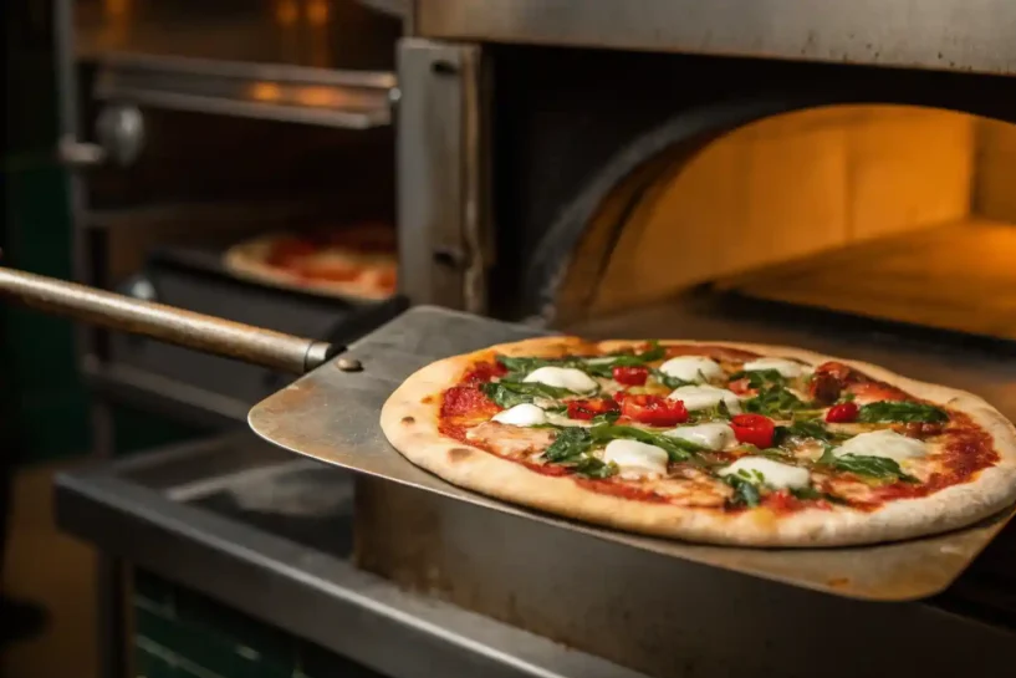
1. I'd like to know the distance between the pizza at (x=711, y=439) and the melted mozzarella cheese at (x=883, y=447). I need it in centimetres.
Roughly 8.2 cm
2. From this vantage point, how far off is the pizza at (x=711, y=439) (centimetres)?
Roughly 99.3 cm
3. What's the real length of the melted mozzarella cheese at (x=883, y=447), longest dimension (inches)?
Roughly 1.8 in
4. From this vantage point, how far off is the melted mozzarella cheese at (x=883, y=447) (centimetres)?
Roughly 98.9 cm
